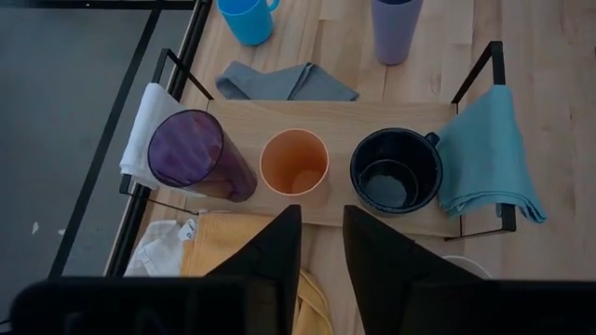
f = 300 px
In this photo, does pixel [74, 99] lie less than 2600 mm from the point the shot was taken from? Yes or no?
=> Yes.
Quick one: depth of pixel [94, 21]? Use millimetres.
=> 1940 mm.
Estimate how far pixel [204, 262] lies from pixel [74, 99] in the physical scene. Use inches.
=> 74.2 in.
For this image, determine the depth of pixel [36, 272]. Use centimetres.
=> 145.3 cm.
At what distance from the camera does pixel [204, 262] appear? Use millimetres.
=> 426 mm.
